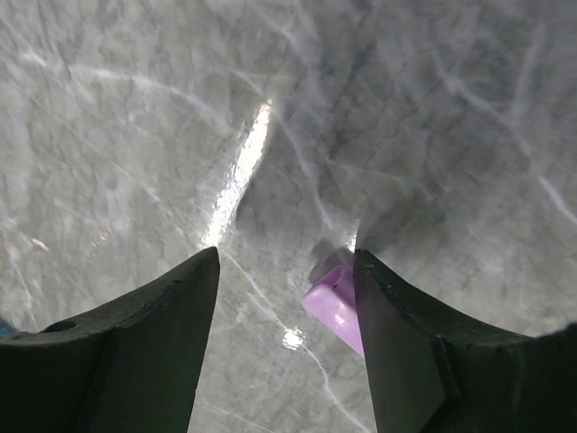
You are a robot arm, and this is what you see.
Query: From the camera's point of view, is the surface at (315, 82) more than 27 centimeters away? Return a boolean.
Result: False
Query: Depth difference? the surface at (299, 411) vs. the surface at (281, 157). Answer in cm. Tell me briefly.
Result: Roughly 6.7 centimeters farther from the camera.
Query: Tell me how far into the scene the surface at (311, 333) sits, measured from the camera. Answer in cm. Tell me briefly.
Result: Depth: 18.0 centimeters.
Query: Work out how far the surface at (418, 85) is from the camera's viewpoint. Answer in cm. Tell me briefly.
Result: 12.0 centimeters from the camera.
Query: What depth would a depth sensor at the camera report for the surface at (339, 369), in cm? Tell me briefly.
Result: It's 18.7 centimeters away.
